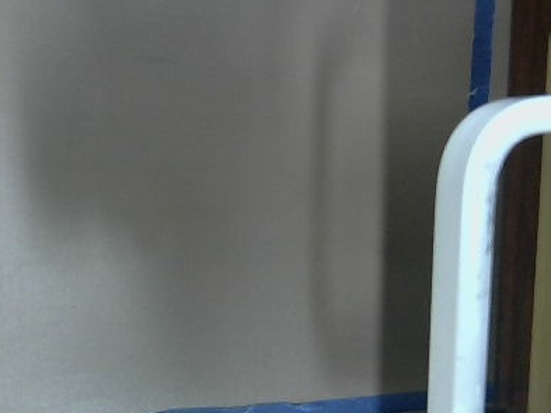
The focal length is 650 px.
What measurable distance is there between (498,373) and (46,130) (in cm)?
18.7

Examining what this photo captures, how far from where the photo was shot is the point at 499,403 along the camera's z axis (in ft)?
0.61

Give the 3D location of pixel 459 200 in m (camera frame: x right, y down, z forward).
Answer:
(0.037, -0.001, 0.134)

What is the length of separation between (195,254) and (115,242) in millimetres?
34

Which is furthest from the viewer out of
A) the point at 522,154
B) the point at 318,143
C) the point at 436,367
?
the point at 318,143

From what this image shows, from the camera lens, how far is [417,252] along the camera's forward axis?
30.7 cm

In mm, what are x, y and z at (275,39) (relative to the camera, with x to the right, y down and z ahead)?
(0, -71, 276)

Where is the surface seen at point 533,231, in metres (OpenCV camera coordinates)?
(0.068, 0.007, 0.175)

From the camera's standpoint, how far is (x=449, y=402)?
139 mm

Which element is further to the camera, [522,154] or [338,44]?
[338,44]

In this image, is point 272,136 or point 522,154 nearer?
point 522,154

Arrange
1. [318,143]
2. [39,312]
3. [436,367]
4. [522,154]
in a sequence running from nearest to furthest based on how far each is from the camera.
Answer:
[436,367], [522,154], [39,312], [318,143]

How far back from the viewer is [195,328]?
28.5 centimetres

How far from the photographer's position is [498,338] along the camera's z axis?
7.48 inches

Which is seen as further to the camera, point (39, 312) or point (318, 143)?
point (318, 143)

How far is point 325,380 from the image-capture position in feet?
1.00

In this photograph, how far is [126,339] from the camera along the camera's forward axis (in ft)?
0.91

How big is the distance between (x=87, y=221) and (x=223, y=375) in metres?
0.09

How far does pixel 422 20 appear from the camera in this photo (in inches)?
11.49

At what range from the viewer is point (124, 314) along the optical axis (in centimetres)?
27.6

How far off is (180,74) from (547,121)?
166mm

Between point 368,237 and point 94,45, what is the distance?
14.5 centimetres

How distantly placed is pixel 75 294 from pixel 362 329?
13.1 centimetres
